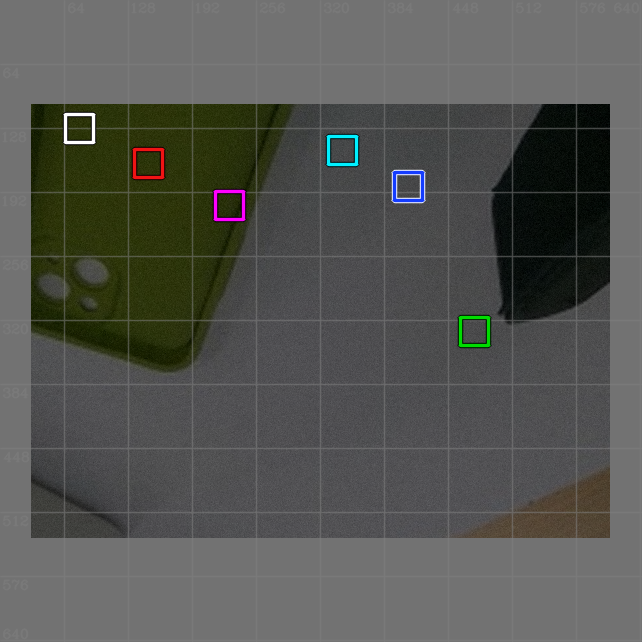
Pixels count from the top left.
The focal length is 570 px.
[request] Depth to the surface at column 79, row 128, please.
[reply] roughly 0.181 m
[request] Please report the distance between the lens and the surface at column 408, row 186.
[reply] roughly 0.195 m
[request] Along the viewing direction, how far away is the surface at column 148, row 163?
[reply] roughly 0.187 m
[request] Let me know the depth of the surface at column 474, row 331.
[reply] roughly 0.231 m
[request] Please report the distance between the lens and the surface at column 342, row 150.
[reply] roughly 0.188 m
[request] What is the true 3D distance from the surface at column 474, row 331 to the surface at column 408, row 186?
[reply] roughly 0.069 m
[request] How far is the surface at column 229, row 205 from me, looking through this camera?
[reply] roughly 0.196 m
